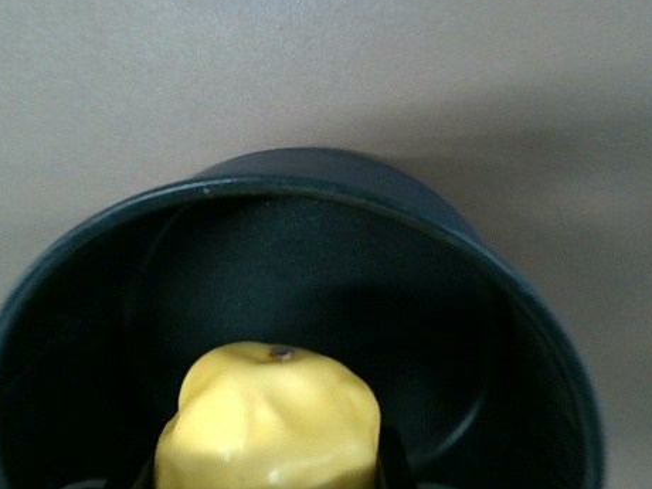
> What distance is the surface at (440, 186) from the camera at?
About 0.205 m.
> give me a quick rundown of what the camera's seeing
The camera is looking down into a dark, round pot on a plain greyish-tan surface. A lumpy yellow item with a small dark spot on top is at the bottom of the frame, in front of the pot's dark interior. A soft shadow falls on the surface to the right of the pot.
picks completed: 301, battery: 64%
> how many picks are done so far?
301 picks have been completed so far.
> closer to camera: the spot seen at (264, 472) or the surface at (313, 84)?
The spot seen at (264, 472).
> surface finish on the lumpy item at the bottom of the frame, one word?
Shiny
> Is the surface at (148, 462) located more distant from the camera compared to the surface at (2, 4)? True or false?
False.
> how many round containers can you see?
Just one
